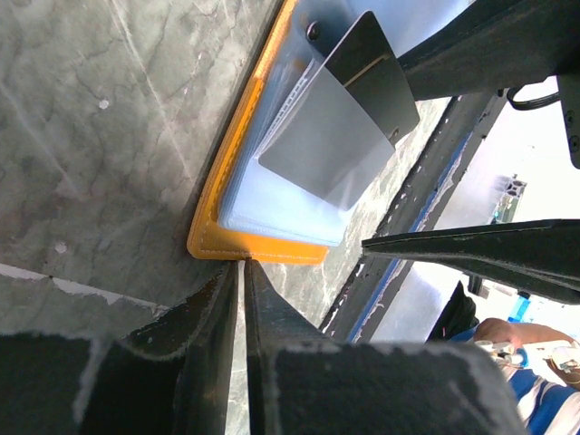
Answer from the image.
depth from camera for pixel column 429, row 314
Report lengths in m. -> 0.619 meters
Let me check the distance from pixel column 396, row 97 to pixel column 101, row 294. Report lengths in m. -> 0.125 meters
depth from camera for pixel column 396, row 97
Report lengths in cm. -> 15.3 centimeters
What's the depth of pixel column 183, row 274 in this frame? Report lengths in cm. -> 13.1 centimeters
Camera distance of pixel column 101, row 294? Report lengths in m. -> 0.106 meters
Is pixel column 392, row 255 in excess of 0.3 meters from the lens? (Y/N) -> N
